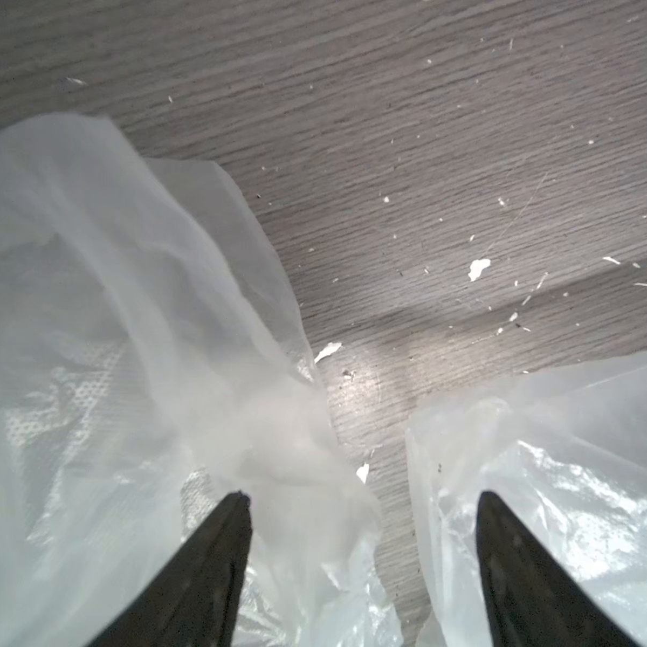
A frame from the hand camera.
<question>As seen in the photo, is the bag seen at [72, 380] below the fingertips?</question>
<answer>no</answer>
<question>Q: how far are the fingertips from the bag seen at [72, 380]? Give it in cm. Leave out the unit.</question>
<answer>12.7</answer>
